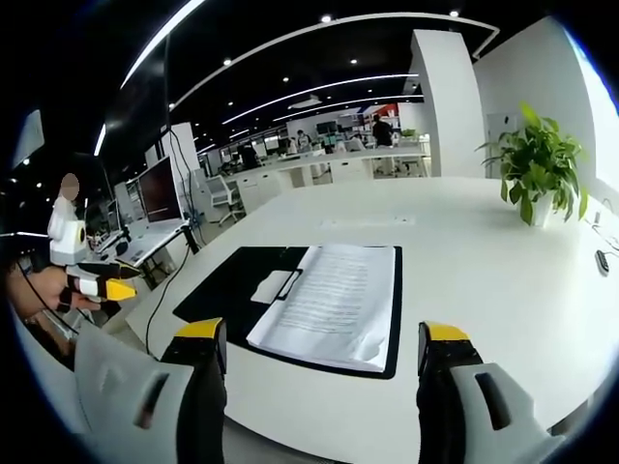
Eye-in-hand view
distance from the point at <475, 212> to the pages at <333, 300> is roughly 564 mm
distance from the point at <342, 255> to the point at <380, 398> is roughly 316 mm
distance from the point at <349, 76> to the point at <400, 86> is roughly 1946 mm
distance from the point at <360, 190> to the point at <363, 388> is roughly 874 mm
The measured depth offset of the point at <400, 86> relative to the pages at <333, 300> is 4211 mm.
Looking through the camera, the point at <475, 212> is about 526 mm away.
